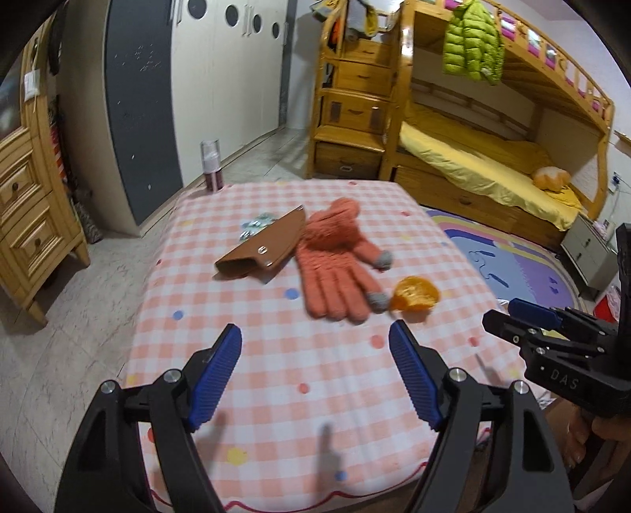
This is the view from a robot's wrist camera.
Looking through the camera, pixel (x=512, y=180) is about 116.0 cm away.
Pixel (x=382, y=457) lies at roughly 13.6 cm from the camera.
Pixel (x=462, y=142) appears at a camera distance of 169.1 cm.
